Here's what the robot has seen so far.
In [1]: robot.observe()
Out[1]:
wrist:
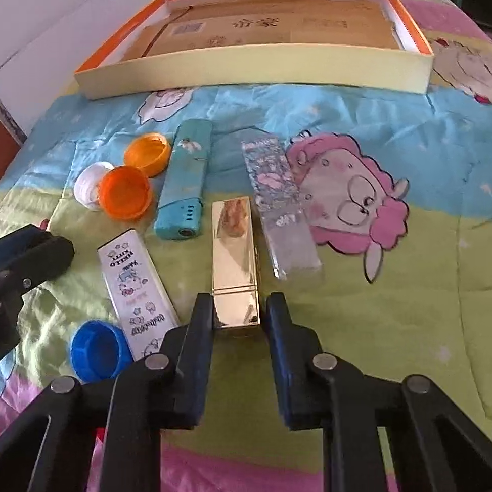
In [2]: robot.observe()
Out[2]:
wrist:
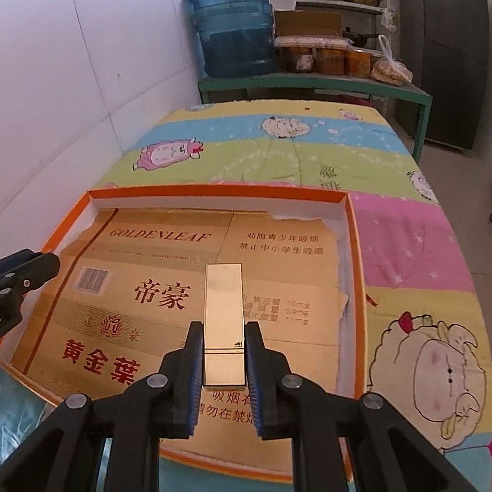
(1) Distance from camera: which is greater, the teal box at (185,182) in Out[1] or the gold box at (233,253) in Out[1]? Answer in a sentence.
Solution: My answer is the teal box.
